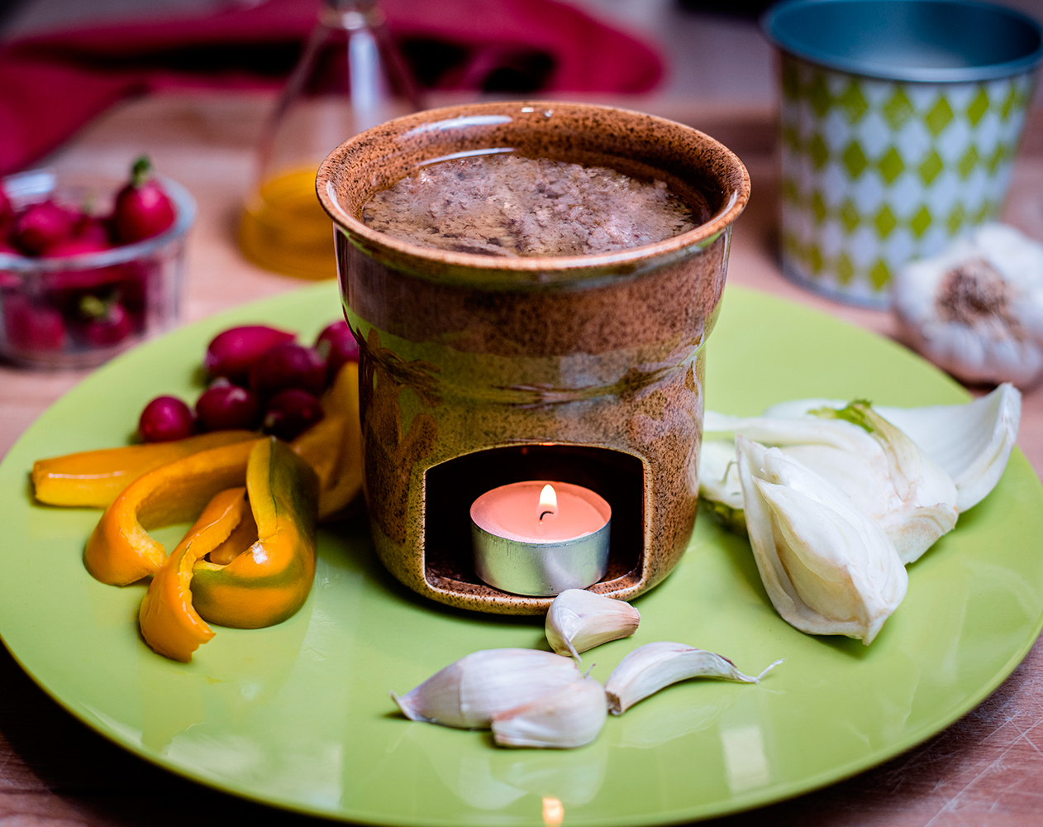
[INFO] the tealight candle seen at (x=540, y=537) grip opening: 0.04 metres.
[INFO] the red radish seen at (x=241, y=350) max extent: 0.03 metres.
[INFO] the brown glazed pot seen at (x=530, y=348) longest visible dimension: 0.13 metres.
